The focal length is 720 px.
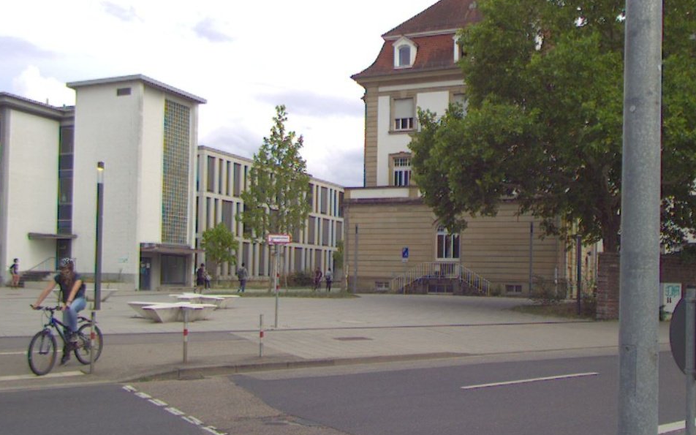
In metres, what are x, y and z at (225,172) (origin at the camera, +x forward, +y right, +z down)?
(73.66, -12.31, -4.28)

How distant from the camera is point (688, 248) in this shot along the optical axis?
1095 inches

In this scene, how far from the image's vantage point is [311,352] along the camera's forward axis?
13.0m

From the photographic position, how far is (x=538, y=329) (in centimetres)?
1881

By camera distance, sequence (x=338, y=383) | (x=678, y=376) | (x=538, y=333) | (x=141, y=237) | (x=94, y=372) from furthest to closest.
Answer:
1. (x=141, y=237)
2. (x=538, y=333)
3. (x=94, y=372)
4. (x=338, y=383)
5. (x=678, y=376)

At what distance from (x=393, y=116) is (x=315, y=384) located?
4848 centimetres

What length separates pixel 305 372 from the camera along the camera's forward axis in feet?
35.1

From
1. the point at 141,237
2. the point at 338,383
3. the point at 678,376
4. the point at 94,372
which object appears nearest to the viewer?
the point at 678,376

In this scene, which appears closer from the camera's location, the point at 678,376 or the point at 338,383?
the point at 678,376

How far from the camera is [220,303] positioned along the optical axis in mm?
22593

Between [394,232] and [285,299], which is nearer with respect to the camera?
[285,299]

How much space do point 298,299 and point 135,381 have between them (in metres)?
15.5

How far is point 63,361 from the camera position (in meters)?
11.4

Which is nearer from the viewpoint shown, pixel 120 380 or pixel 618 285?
pixel 618 285

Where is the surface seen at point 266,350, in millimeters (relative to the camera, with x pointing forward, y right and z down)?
(12652, -1440, 2259)

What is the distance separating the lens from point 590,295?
29.4 metres

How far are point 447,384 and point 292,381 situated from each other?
83.4 inches

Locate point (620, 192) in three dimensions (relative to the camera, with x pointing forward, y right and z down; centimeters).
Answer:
(446, 171, -15)

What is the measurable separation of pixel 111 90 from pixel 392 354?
1508 inches

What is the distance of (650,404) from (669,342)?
3.44 meters

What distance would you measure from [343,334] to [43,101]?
126 ft

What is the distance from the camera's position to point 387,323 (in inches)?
725

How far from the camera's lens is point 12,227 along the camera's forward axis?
45.6 meters
